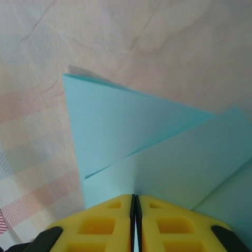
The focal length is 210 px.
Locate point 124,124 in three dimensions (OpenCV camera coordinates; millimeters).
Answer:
(-1, -1, 82)

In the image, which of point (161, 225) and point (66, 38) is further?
point (66, 38)

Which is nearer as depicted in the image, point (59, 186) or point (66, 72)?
point (66, 72)

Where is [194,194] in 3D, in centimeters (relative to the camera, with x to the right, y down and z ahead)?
(2.3, 2.4, 6.9)

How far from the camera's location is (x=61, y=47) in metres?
0.097

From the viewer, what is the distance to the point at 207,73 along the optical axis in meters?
0.053

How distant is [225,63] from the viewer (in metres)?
0.049

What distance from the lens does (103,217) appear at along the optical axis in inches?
2.70

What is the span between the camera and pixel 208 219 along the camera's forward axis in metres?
0.065

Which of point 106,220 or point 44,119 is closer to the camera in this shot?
point 106,220

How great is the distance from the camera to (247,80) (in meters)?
0.047

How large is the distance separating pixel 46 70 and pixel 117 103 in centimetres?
5.8

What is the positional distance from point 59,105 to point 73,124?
1.6 centimetres

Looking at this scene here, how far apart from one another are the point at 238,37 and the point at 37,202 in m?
0.258

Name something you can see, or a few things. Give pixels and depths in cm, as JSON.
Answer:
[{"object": "paper", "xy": [125, 121], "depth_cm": 8.1}]

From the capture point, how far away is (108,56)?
0.251 feet

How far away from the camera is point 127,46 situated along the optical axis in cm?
6.8
